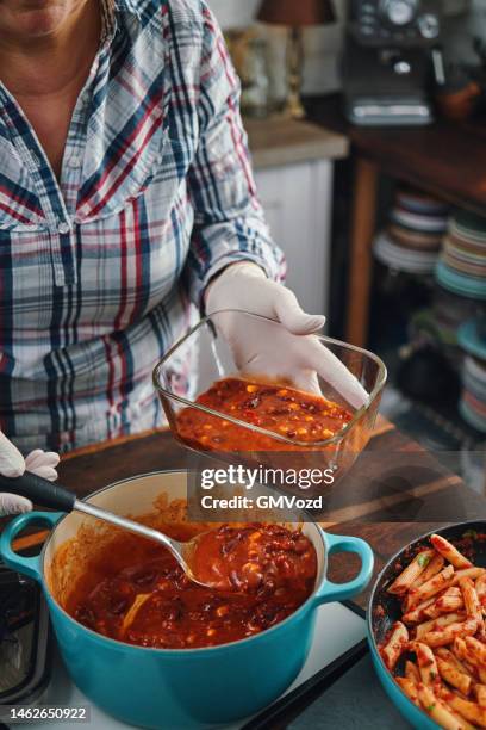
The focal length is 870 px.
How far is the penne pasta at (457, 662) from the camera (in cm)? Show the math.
Edge pixels: (438, 649), (470, 674)
Actual size ≈ 4.1 cm
Size in pixels = sqrt((470 - 438)^2 + (674 - 649)^2) = 41 px
Distance = focal length * actual size / size in pixels = 870 * 4.1 / 41 = 87.0 cm
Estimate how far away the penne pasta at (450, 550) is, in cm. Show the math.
Edge pixels: (431, 535), (466, 568)
Actual size ≈ 5.4 cm
Size in pixels = sqrt((466 - 431)^2 + (568 - 535)^2) = 48 px
Distance = focal length * actual size / size in pixels = 870 * 5.4 / 48 = 97.9 cm
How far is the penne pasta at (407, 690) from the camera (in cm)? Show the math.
Edge pixels: (398, 676), (419, 705)
Actual size ≈ 3.3 cm
Size in pixels = sqrt((419 - 398)^2 + (705 - 676)^2) = 36 px
Distance = focal length * actual size / size in pixels = 870 * 3.3 / 36 = 79.8 cm
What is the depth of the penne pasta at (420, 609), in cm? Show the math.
Edge pixels: (402, 620), (435, 600)
Actual size ≈ 4.1 cm
Size in pixels = sqrt((435 - 402)^2 + (620 - 600)^2) = 39 px
Distance = focal length * actual size / size in pixels = 870 * 4.1 / 39 = 91.5 cm
